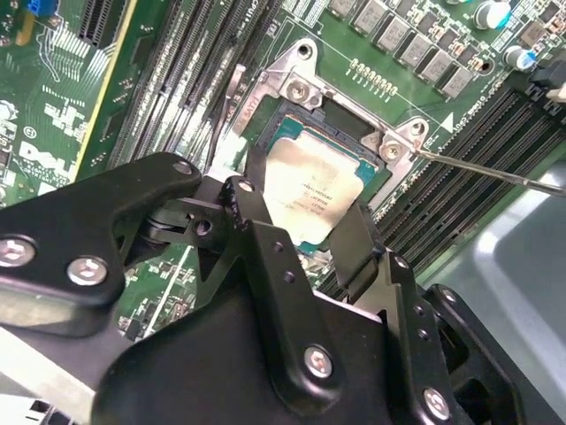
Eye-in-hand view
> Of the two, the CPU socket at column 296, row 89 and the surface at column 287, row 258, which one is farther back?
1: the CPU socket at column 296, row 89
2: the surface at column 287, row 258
1
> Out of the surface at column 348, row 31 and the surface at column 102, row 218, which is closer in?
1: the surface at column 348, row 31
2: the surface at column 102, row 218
2
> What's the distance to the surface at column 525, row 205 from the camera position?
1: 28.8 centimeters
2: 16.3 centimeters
2
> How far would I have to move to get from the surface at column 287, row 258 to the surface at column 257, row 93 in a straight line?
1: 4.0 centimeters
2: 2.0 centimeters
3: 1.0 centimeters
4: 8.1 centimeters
4
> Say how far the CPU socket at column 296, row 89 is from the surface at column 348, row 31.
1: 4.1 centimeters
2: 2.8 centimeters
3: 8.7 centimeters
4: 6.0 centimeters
2
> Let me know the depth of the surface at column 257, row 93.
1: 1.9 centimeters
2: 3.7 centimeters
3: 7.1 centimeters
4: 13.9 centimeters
4
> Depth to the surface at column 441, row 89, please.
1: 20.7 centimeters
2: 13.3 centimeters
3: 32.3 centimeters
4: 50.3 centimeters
2
